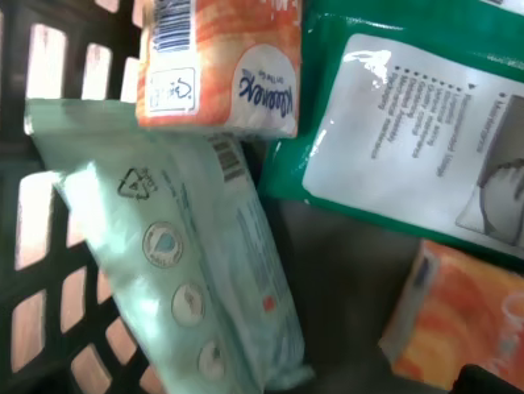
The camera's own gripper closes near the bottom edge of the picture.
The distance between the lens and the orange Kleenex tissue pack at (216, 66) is 11 cm.
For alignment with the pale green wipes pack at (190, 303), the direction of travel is left.
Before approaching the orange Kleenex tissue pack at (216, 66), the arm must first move 1 cm left and 6 cm up.
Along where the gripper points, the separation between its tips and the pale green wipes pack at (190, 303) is 3 cm.
